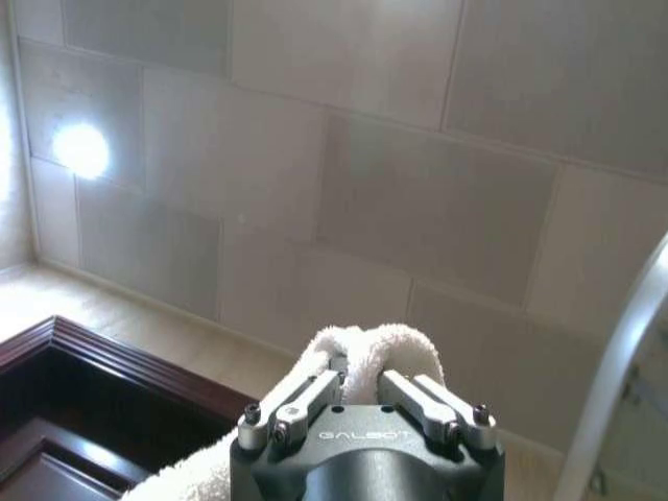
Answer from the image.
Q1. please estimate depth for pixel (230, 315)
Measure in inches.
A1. ~45 inches

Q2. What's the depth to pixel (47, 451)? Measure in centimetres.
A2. ~84 centimetres

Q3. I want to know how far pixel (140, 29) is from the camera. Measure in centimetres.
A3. ~102 centimetres

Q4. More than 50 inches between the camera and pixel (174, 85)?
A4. nope

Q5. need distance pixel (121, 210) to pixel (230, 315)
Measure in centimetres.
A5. ~47 centimetres

